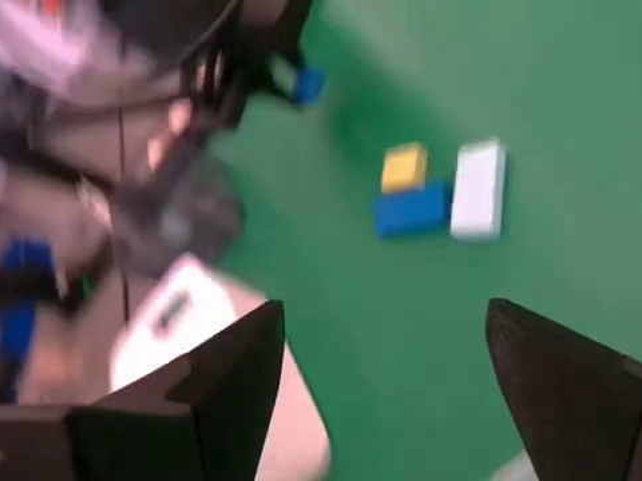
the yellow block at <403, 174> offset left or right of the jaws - right: 3.5 centimeters
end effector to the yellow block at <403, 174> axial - 22.9 centimeters
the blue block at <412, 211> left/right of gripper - right
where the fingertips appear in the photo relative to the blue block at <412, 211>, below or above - below
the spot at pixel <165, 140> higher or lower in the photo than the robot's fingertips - higher
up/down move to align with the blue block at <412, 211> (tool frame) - down: 3.3 centimeters
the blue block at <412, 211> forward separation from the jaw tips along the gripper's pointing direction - 20.3 centimeters
